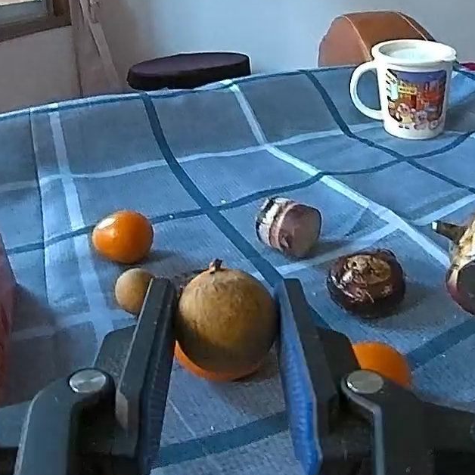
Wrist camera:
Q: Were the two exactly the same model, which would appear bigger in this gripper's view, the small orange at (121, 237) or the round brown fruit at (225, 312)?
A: The round brown fruit
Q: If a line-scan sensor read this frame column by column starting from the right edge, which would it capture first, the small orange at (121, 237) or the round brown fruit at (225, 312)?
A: The round brown fruit
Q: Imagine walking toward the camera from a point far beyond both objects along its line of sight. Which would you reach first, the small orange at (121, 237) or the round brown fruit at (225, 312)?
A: The small orange
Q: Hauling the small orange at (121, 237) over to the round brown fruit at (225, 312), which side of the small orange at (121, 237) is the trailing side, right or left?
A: Left
